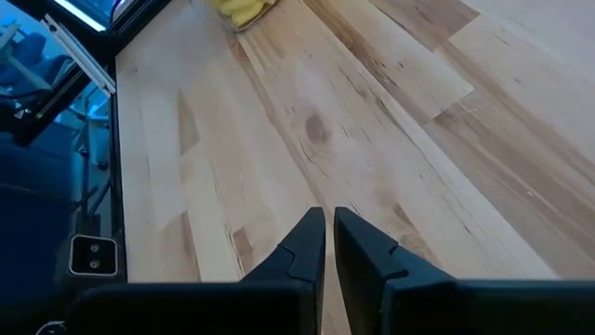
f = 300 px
> Say the depth of the surface at (323, 123). Use cm.
26.3 centimetres
> Check whether the distance from the camera to the surface at (431, 193) exceeds 10 centimetres. (Y/N)
Y
> Pick the nearer of the surface at (183, 259) and the surface at (125, 80).
the surface at (183, 259)
> depth from camera for the surface at (130, 308)
Use cm.
3.5 centimetres
> Could you estimate how far the surface at (235, 30) is from the camera (cm)?
39.2 centimetres
